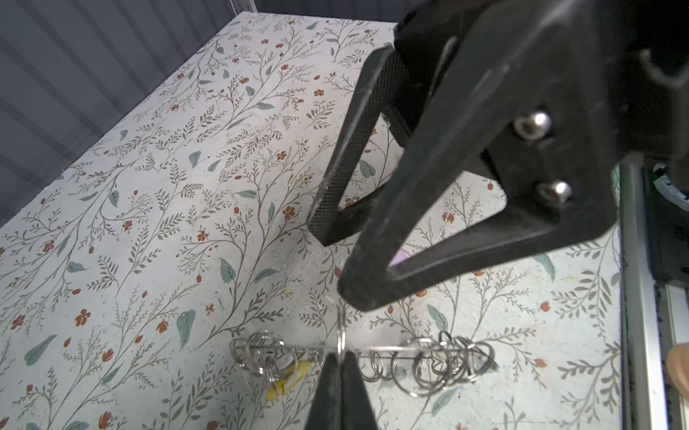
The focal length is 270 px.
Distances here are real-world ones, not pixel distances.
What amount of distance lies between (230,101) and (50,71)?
258 mm

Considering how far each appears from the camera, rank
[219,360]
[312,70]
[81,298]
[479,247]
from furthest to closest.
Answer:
[312,70] > [81,298] > [219,360] > [479,247]

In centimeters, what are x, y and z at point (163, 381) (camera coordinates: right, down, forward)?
(-16.5, 14.2, 24.1)

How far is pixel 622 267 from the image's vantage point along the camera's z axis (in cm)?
23.9

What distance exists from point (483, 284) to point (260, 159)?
30.2 centimetres

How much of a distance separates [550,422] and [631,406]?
58 mm

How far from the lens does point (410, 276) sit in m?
0.086

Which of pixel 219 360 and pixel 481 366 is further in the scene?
pixel 219 360

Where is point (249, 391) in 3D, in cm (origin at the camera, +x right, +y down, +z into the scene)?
(-8.1, 14.2, 22.9)

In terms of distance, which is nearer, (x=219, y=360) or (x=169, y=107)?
(x=219, y=360)

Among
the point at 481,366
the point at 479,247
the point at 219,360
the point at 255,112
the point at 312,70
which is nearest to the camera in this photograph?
the point at 479,247

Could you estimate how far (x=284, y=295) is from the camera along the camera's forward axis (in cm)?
26.7

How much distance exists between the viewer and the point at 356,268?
0.263 ft

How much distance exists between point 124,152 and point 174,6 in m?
0.312

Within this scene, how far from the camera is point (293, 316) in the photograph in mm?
256

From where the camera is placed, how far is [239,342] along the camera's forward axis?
0.250 m

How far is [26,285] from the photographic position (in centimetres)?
31.5

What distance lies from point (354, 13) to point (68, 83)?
0.523 meters

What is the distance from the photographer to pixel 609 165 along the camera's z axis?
7.2cm

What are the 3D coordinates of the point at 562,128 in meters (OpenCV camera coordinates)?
(0.052, -0.019, 0.065)

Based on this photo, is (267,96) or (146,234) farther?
(267,96)

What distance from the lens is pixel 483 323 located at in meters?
0.231

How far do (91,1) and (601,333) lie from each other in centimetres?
75.4
